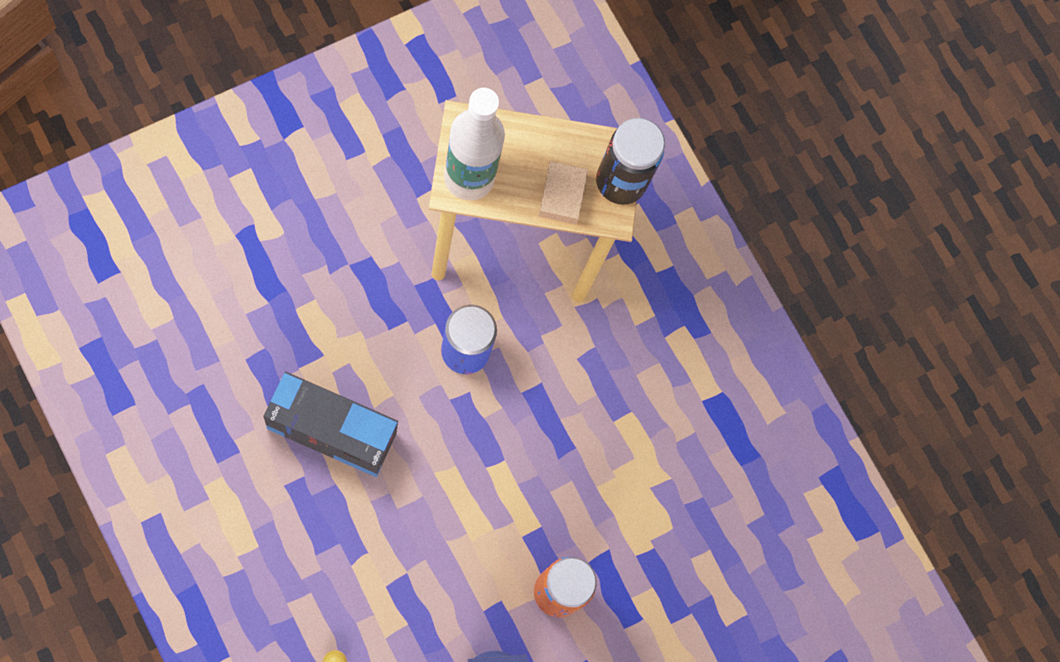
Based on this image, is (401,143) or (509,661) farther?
(401,143)

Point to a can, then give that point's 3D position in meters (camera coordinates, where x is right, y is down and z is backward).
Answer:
[468, 338], at (-0.078, 0.010, -2.045)

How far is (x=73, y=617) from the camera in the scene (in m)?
2.740

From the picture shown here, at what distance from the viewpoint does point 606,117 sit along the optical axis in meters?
2.271

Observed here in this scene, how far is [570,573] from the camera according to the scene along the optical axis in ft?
6.439

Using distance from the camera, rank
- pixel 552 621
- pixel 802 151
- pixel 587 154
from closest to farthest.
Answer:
1. pixel 587 154
2. pixel 552 621
3. pixel 802 151

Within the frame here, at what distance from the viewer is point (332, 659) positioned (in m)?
2.019

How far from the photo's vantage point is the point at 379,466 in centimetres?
207.2

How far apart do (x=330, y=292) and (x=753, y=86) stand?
1.251m

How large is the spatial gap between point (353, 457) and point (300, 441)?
0.095 m

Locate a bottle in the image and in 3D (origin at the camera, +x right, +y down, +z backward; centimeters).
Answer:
(474, 147), at (-6.0, -19.9, -174.5)

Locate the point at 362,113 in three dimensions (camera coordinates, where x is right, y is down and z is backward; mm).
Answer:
(-233, -301, -2235)

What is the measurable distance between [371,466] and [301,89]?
1.815 feet

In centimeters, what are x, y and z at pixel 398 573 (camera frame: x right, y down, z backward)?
(-17.0, 31.3, -208.5)

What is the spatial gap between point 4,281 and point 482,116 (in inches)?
31.46

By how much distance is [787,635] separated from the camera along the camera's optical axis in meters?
2.117

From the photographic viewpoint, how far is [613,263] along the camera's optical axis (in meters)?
2.219

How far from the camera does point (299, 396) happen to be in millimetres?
2037
